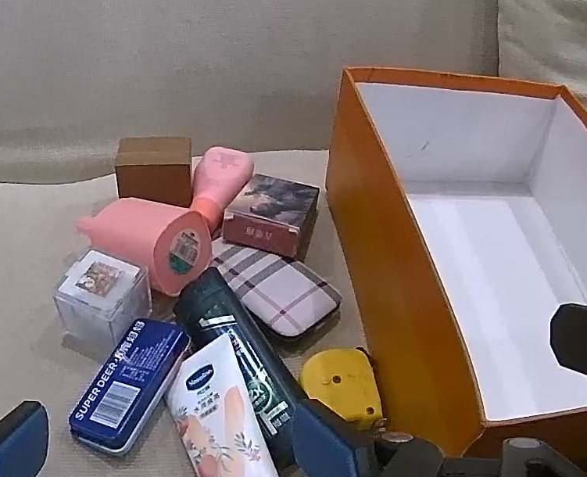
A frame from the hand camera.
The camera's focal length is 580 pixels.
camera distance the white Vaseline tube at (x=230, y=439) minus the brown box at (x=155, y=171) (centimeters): -11
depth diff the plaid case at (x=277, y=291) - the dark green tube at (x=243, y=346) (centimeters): 5
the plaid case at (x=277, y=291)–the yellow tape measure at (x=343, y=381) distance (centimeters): 8
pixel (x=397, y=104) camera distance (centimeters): 44
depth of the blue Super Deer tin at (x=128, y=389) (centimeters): 32
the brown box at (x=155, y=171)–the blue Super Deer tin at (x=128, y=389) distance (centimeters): 17
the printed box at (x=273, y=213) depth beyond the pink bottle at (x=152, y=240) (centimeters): 6
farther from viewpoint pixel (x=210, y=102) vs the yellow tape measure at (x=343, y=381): pixel (x=210, y=102)
